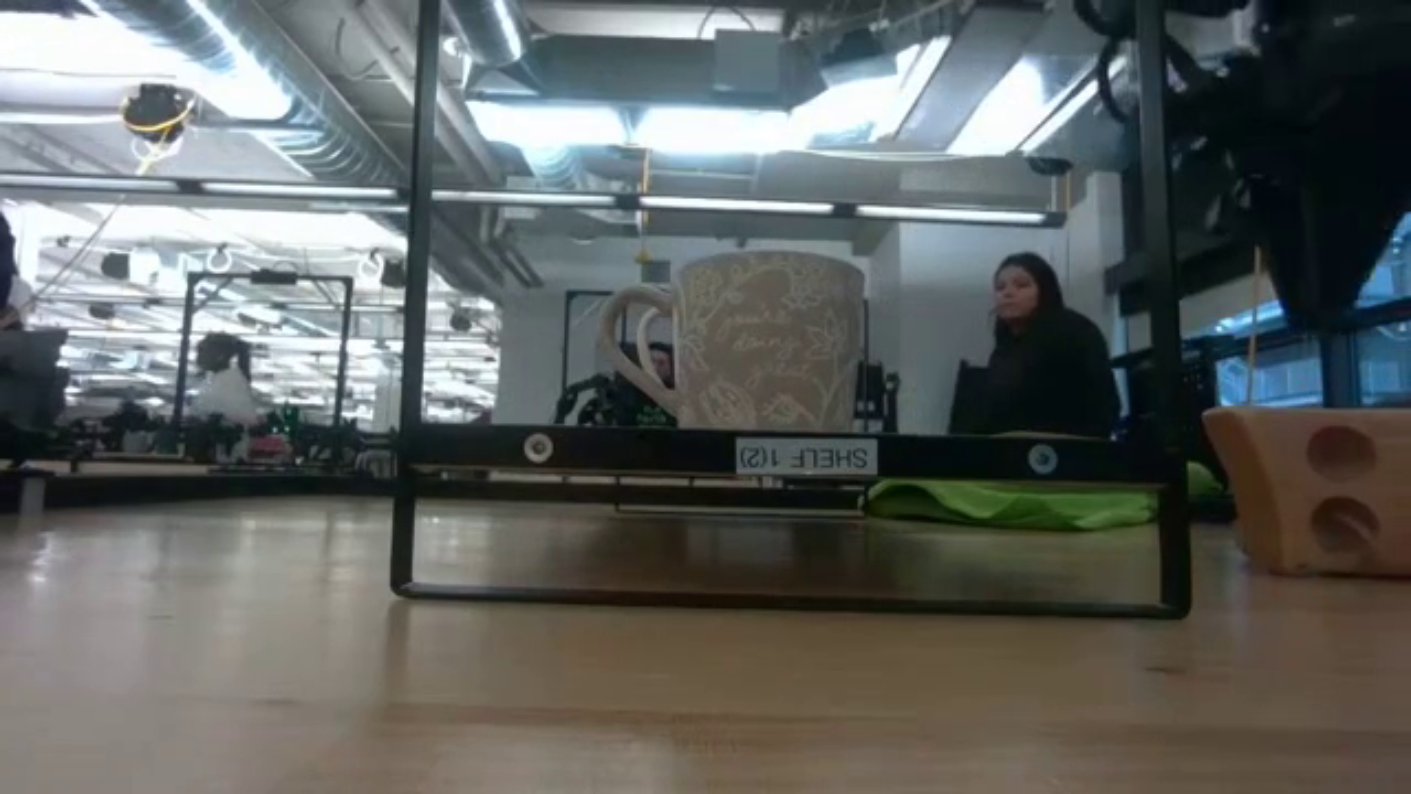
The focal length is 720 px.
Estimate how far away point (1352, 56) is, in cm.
28.3
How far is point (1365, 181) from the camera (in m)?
0.326
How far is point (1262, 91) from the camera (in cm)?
35.2
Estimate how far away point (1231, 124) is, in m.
0.367
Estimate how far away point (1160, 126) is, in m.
0.370
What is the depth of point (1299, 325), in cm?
36.9
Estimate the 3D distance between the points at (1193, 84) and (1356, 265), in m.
0.111
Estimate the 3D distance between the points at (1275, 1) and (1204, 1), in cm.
3.7
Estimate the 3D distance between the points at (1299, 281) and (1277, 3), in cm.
14.1
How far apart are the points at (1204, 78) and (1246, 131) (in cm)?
6.7
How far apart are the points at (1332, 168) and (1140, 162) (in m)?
0.088
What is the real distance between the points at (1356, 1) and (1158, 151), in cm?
10.0
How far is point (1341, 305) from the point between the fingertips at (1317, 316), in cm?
2.2
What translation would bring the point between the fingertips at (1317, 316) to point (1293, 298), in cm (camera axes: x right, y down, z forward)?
0.4, -1.1, 2.0
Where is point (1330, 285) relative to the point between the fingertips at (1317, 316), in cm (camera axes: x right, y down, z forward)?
-1.1, -1.2, -2.0
